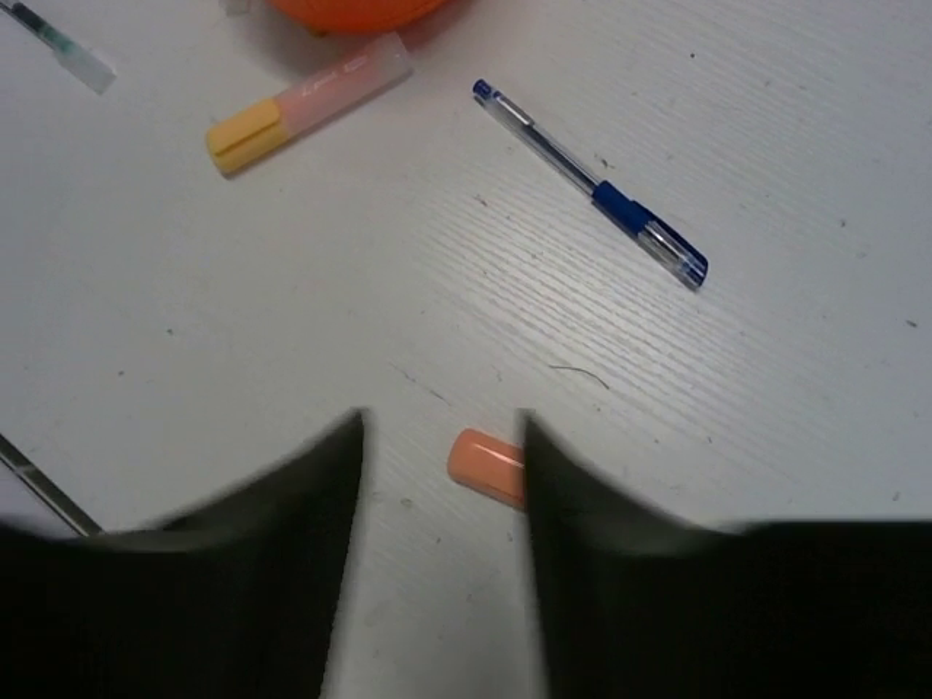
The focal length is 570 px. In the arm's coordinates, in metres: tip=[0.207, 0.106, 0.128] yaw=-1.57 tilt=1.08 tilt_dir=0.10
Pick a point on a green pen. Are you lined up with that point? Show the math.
Green pen: at (79, 61)
Going straight down, the gripper lands at: (492, 439)
Error right in the picture ≈ -0.251 m
Error up in the picture ≈ 0.223 m
Picture right, in the arm's axes = (cos(yaw), sin(yaw)) = (cos(-1.57), sin(-1.57)) = (0.001, -1.000)
Picture up, in the arm's axes = (-sin(yaw), cos(yaw)) = (1.000, 0.001)
Move = error right × picture right + error up × picture up = -0.251 × (0.001, -1.000) + 0.223 × (1.000, 0.001) = (0.223, 0.251) m
New position = tip + move = (0.207, 0.106) + (0.223, 0.251) = (0.430, 0.357) m
Length of the move = √(0.223² + 0.251²) = 0.336 m
Lined up (within 0.02 m)? 0.336 ≥ 0.02, so no
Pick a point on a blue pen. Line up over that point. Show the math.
Blue pen: at (635, 219)
Going straight down, the gripper lands at: (492, 439)
Error right in the picture ≈ 0.066 m
Error up in the picture ≈ 0.101 m
Picture right, in the arm's axes = (cos(yaw), sin(yaw)) = (cos(-1.57), sin(-1.57)) = (0.001, -1.000)
Picture up, in the arm's axes = (-sin(yaw), cos(yaw)) = (1.000, 0.001)
Move = error right × picture right + error up × picture up = 0.066 × (0.001, -1.000) + 0.101 × (1.000, 0.001) = (0.101, -0.066) m
New position = tip + move = (0.207, 0.106) + (0.101, -0.066) = (0.308, 0.040) m
Length of the move = √(0.101² + (-0.066)²) = 0.121 m
Lined up before moving (within 0.02 m)? 0.121 ≥ 0.02, so no
